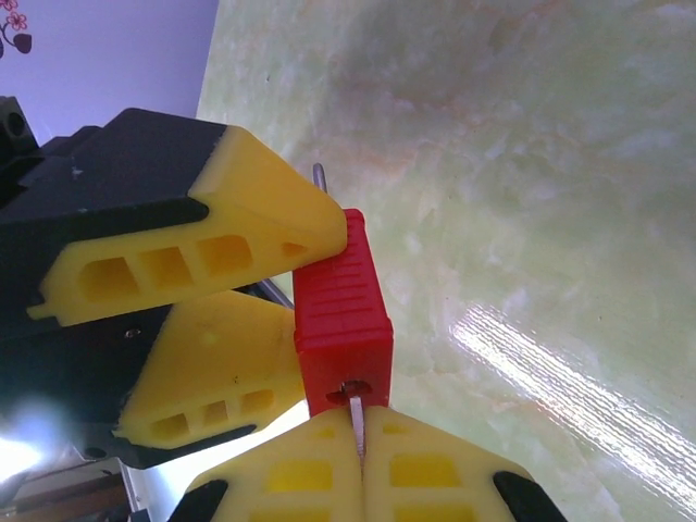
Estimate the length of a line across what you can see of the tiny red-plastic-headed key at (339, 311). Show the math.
Actual size ≈ 1.9 cm
Edges: (295, 317), (384, 305)
Apparent size = √((384 - 295)² + (317 - 305)²) = 90 px
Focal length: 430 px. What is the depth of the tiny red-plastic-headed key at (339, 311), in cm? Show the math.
Depth = focal length · actual size / apparent size = 430 · 1.9 / 90 = 9.1 cm
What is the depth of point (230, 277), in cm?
9.4
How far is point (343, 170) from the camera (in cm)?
34.2
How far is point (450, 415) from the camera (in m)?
0.256
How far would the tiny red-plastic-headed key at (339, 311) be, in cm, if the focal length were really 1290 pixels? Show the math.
Depth = focal length · actual size / apparent size = 1290 · 1.9 / 90 = 27.2 cm
